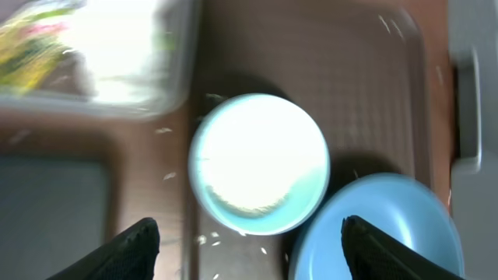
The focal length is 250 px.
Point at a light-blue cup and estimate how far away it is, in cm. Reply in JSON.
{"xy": [257, 117], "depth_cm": 24.7}
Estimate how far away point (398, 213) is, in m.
0.292
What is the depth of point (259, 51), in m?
0.274
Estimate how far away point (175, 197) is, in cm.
23.7
